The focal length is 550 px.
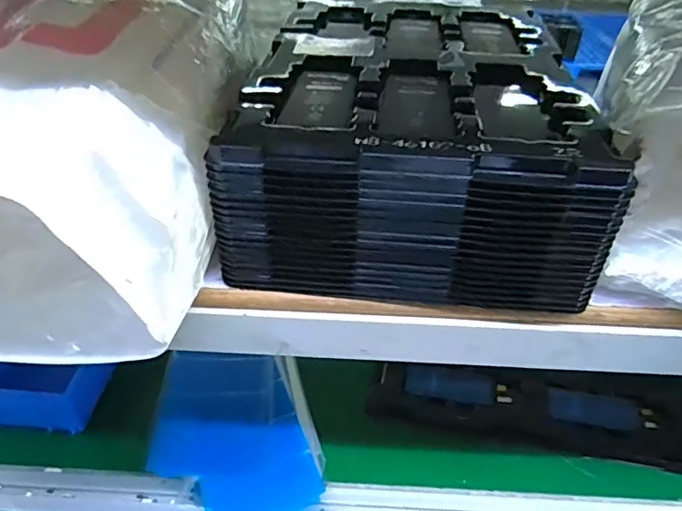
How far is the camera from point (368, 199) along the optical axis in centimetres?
31.3

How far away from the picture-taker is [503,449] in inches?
20.35

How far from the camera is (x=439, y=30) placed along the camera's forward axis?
48.2 centimetres

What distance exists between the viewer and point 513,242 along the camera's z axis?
1.059 feet

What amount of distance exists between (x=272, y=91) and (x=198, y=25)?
0.209 ft

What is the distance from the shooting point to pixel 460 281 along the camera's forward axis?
34.1 cm

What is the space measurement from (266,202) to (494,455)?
1.148 feet

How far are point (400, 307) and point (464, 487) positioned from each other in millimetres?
247

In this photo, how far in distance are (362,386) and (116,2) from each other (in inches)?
16.30

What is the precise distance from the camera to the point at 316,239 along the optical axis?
0.334 m

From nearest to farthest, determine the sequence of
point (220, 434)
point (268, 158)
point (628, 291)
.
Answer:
point (268, 158), point (628, 291), point (220, 434)

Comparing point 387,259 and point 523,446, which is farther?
point 523,446

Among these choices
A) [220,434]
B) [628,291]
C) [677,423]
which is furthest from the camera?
[677,423]

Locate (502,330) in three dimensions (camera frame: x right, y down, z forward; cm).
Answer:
(10.7, 5.0, 36.0)

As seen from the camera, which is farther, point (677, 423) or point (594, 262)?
point (677, 423)

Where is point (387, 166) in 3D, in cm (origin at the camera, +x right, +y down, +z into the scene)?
(2.5, -4.8, 30.2)

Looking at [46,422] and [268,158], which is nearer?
[268,158]

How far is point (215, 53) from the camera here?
37.4cm

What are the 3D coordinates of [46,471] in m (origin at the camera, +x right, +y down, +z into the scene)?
(-0.271, 0.199, 0.492)

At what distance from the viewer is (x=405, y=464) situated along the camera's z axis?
0.516m

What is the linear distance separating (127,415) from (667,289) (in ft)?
1.866

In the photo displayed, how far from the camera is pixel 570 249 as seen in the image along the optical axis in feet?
1.060

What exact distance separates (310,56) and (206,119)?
120 mm
